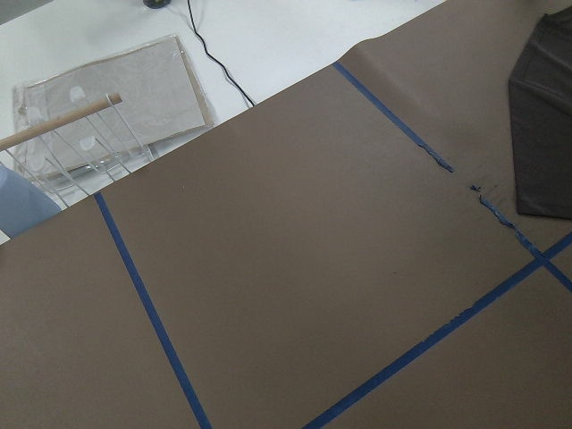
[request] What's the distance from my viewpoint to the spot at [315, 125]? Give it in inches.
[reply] 23.3 inches
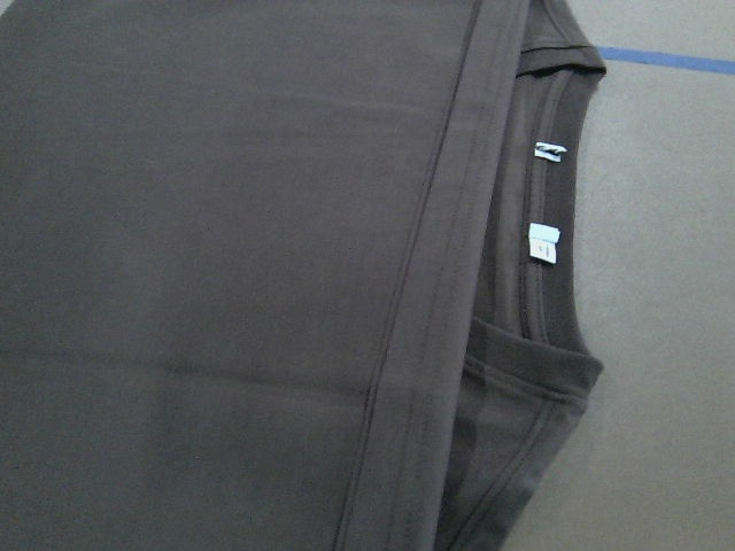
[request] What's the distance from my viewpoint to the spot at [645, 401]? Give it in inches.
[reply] 8.3 inches
